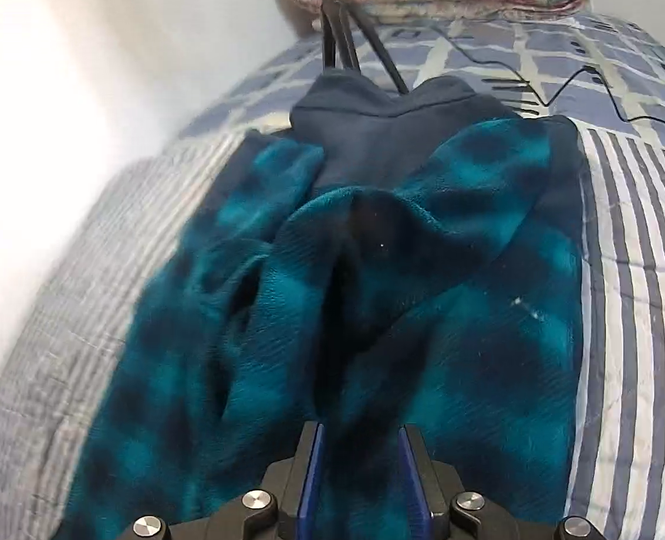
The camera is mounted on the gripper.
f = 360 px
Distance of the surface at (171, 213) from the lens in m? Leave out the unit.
0.365
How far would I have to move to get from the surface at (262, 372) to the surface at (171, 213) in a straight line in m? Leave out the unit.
0.278
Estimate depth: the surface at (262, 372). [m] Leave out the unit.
0.155
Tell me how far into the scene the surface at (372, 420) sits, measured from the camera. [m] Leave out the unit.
0.155
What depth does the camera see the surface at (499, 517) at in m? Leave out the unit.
0.057
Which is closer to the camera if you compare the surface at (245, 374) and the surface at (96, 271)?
surface at (245, 374)
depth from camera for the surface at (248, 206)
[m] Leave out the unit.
0.276
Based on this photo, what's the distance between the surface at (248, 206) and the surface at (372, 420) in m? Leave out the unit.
0.190
